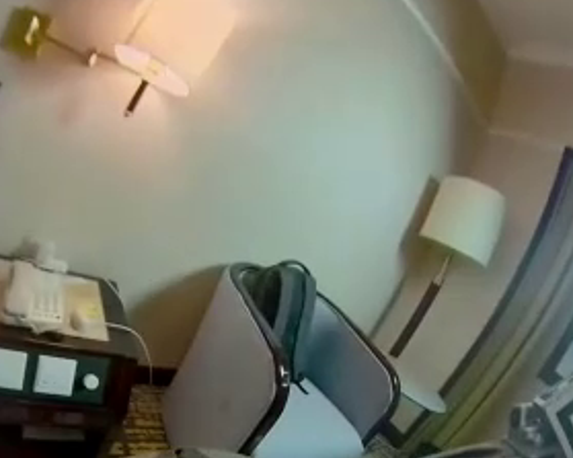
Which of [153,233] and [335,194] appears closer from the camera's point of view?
[153,233]

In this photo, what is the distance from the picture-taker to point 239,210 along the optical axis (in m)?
1.240

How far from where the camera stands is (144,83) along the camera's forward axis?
790 millimetres

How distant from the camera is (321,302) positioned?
59.24 inches

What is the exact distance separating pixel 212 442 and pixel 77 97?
1148 millimetres

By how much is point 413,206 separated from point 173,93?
154.4 centimetres

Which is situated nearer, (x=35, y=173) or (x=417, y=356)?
(x=35, y=173)

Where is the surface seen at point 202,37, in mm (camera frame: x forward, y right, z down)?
(770, -188, -514)

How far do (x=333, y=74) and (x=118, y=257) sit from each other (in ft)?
3.720

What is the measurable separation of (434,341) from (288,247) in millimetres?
1342

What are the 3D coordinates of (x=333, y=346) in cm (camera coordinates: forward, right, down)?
(138.9, 23.2, 51.6)

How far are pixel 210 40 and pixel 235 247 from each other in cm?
76.7

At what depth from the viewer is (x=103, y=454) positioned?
0.604 meters

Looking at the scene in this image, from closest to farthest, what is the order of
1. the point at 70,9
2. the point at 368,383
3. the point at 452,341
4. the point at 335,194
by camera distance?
the point at 70,9, the point at 368,383, the point at 335,194, the point at 452,341

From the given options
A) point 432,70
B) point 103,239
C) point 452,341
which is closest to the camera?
point 103,239

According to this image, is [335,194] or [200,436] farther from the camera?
[335,194]

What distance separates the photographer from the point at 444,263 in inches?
75.02

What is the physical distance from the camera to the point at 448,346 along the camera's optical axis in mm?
1999

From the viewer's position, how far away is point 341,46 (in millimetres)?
1307

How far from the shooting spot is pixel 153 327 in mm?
1160

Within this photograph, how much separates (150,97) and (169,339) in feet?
3.206

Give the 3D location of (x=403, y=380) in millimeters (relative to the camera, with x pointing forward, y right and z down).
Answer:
(1420, 594, 688)

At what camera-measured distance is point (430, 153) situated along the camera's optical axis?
1906mm
